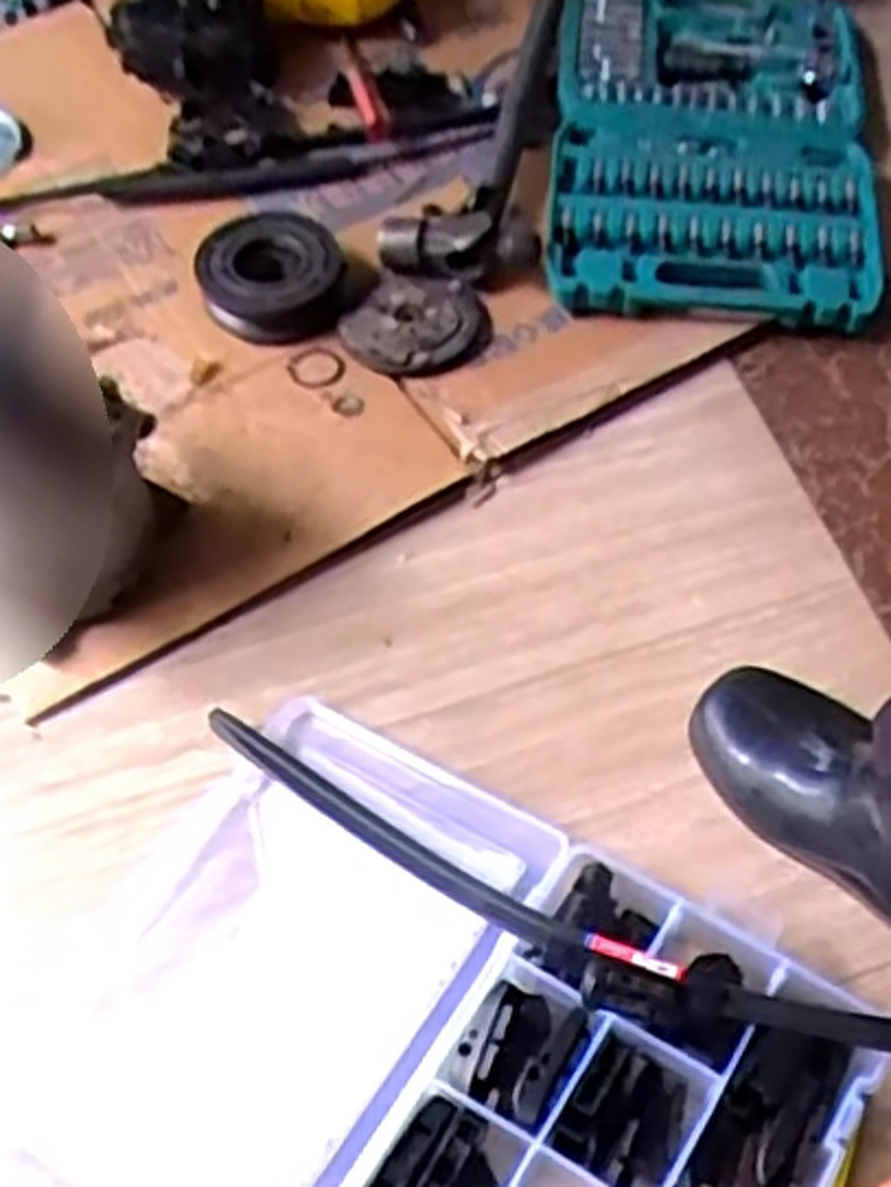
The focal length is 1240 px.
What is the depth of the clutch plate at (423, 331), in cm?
88.4
